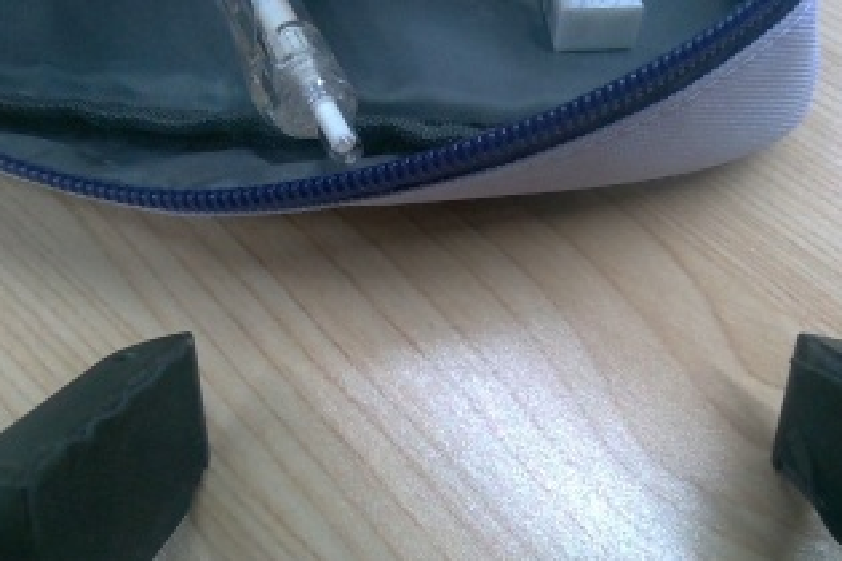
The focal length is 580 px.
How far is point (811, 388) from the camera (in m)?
0.075
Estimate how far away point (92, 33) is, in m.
0.127
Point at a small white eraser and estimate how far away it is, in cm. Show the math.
Position in the image: (605, 30)
Edges: (549, 25), (640, 25)
Apparent size = 640 - 549 = 91 px
Physical size ~ 1.9 cm
Distance = focal length * physical size / apparent size = 580 * 1.9 / 91 = 12.1 cm
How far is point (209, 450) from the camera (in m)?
0.096
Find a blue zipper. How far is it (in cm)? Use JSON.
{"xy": [624, 97], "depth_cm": 8.5}
